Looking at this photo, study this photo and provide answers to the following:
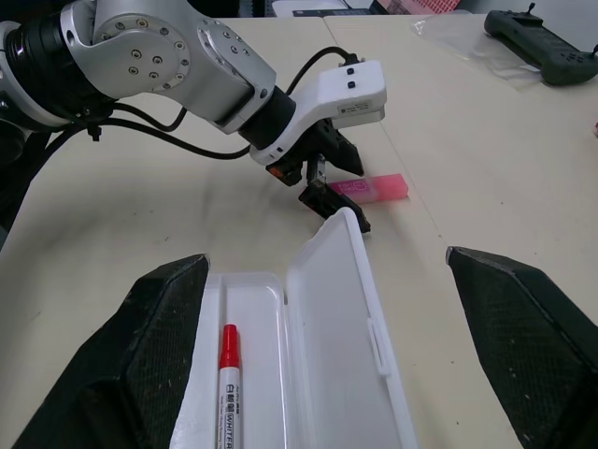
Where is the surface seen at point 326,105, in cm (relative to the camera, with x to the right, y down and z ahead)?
(2.3, -8.3, 25.8)

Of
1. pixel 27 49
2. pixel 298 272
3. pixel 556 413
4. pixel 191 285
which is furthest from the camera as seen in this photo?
pixel 298 272

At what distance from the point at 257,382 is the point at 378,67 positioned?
0.231 metres

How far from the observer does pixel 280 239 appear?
318 millimetres

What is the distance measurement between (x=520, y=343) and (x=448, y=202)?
0.327 meters

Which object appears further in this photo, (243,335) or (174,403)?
(243,335)

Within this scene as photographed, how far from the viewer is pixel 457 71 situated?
0.563 meters

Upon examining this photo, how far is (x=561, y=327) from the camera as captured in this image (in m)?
0.062

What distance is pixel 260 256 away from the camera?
0.307 m

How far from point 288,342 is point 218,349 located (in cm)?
4.9

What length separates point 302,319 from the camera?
0.263m

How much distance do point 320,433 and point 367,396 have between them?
5.7 centimetres

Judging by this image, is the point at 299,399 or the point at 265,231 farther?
the point at 265,231

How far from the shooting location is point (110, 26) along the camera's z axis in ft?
0.654

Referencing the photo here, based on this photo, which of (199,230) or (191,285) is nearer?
(191,285)

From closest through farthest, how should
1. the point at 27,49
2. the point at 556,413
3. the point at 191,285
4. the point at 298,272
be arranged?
1. the point at 556,413
2. the point at 191,285
3. the point at 27,49
4. the point at 298,272

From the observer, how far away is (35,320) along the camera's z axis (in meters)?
0.265

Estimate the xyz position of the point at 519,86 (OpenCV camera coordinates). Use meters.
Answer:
(0.341, -0.208, 0.549)

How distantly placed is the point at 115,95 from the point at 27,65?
0.157 ft

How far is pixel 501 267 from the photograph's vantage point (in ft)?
0.258

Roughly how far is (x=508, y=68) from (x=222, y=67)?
543mm

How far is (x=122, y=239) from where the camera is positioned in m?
0.314

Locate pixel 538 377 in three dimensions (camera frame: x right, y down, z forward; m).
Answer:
(0.044, 0.028, 0.066)
